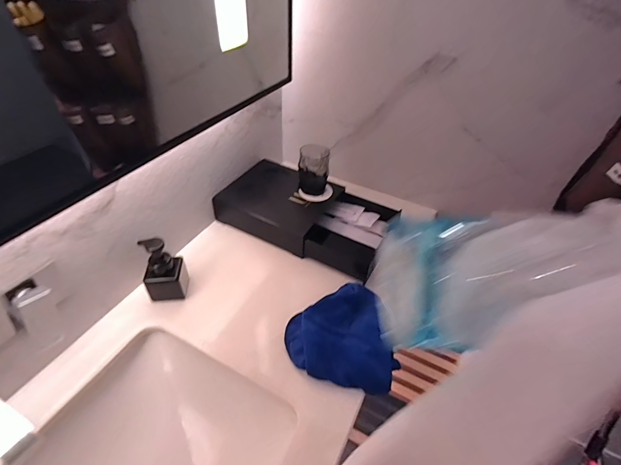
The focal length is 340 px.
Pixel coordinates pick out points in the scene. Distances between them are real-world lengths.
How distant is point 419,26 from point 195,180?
1.920ft

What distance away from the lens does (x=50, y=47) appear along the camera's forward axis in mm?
1046

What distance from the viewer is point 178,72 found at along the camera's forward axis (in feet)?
3.86

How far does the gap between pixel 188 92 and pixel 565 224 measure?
4.258ft

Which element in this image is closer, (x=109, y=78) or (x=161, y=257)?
(x=161, y=257)

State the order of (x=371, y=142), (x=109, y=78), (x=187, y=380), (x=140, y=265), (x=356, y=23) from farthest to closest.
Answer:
(x=109, y=78), (x=371, y=142), (x=356, y=23), (x=140, y=265), (x=187, y=380)

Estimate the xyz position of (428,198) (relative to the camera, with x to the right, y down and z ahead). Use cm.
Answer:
(33.5, -9.5, 95.4)

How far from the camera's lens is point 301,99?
36.89 inches

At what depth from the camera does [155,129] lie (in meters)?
1.28

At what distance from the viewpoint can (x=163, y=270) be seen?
66.4 cm

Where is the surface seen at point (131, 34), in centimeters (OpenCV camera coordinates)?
(-56.9, -63.0, 107.2)

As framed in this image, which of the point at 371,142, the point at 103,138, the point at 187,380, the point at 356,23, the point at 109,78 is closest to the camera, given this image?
the point at 187,380

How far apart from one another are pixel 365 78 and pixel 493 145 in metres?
0.34

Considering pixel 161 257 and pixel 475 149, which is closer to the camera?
pixel 161 257

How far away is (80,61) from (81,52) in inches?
1.25

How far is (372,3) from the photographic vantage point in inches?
28.69

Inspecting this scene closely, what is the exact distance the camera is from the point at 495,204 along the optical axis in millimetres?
863

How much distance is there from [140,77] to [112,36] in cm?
13.7

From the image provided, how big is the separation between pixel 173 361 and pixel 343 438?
0.33 metres

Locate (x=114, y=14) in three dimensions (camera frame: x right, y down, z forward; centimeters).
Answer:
(-59.4, -66.1, 102.3)

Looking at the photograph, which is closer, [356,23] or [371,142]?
[356,23]

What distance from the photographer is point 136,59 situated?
3.683ft

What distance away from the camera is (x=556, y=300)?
5.72 inches
